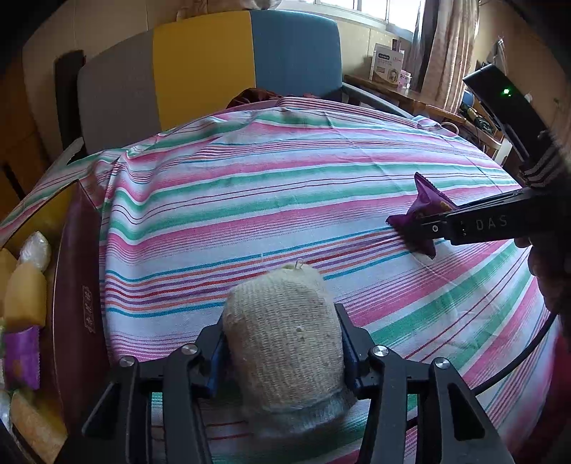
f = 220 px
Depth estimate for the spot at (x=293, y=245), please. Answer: 0.161 m
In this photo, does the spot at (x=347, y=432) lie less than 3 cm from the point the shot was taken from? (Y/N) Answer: N
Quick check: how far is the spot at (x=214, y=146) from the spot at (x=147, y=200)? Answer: 0.108 m
